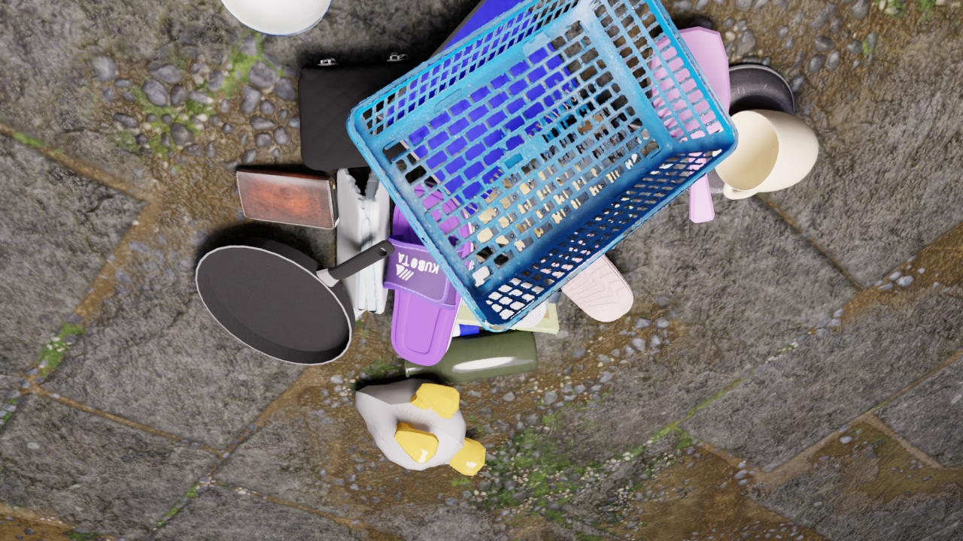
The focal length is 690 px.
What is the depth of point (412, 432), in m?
1.061
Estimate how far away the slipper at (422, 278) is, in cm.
89.7
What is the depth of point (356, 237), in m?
0.857
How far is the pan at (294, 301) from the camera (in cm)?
90.4
